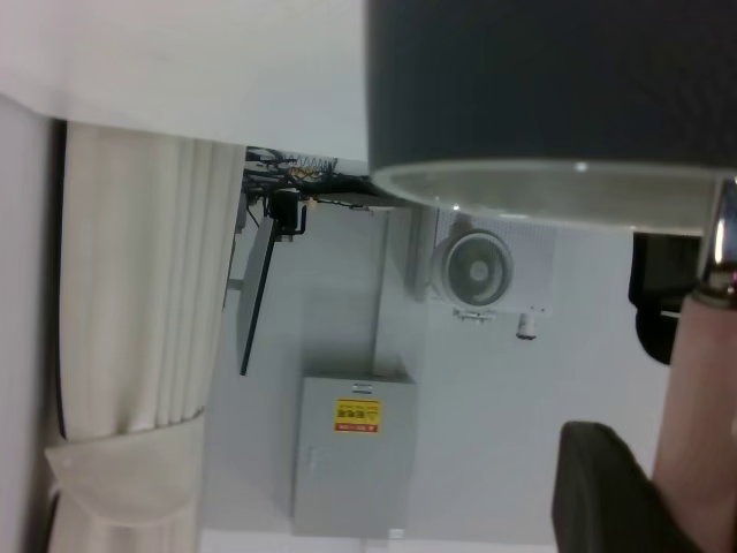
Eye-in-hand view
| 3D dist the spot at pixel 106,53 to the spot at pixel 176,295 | 367 millimeters |
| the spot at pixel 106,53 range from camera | 407 millimeters |
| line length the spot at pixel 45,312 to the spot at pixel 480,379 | 2319 millimeters |
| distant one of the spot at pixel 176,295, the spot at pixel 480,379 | the spot at pixel 480,379 |
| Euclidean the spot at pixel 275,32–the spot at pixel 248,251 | 1614 millimeters |
